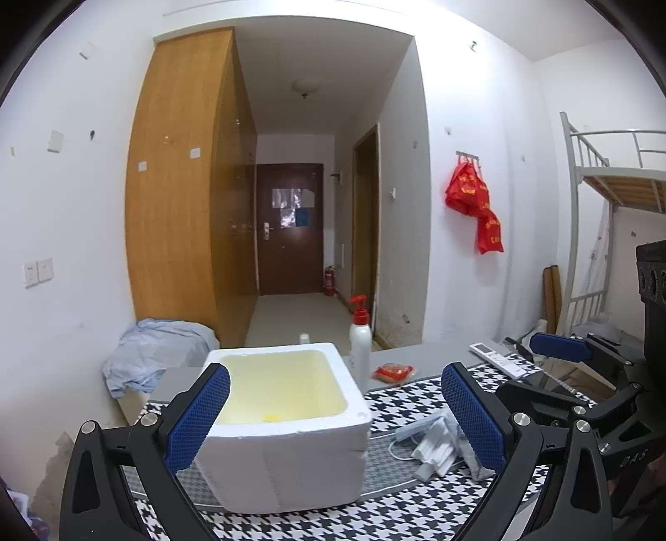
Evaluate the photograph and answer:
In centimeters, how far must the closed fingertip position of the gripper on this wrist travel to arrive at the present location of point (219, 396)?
6.1

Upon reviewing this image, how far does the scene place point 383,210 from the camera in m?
2.08

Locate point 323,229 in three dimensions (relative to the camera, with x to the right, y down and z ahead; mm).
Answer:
(-184, -934, 3908)

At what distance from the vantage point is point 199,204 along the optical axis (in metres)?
1.22

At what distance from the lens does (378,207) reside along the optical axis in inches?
85.72

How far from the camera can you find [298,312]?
3.21 metres

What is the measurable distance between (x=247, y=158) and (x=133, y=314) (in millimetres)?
2115

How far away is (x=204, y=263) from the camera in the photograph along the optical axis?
130.7 centimetres

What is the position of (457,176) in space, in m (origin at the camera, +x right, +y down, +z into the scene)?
(0.736, -0.679, 1.313)

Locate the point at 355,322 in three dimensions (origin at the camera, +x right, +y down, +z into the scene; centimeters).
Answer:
(3.8, 6.1, 46.9)

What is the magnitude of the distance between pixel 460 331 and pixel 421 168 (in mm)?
1150

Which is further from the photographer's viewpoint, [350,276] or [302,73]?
[350,276]

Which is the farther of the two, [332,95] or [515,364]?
[332,95]

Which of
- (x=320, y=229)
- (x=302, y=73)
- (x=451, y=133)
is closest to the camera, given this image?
(x=451, y=133)

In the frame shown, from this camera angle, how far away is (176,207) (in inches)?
46.85

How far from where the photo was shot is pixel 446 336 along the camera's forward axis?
5.357 ft

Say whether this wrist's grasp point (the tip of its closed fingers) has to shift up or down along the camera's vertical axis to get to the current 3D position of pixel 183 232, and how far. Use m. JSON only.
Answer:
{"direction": "up", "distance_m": 0.356}

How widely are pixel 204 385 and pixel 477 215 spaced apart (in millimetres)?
1691

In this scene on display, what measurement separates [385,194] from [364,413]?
6.702ft

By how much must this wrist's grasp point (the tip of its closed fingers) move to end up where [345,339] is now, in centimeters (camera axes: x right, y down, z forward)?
(10.4, 45.6, 233.2)

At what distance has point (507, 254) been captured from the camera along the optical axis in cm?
160.4

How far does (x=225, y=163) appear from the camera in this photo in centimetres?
152.7

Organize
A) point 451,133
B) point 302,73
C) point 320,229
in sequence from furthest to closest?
point 320,229 → point 302,73 → point 451,133

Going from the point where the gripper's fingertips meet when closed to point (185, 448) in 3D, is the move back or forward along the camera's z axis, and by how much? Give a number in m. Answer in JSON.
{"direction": "back", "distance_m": 0.066}

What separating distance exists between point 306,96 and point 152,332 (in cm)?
268.0

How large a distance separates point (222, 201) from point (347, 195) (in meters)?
1.86

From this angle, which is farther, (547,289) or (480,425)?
(547,289)
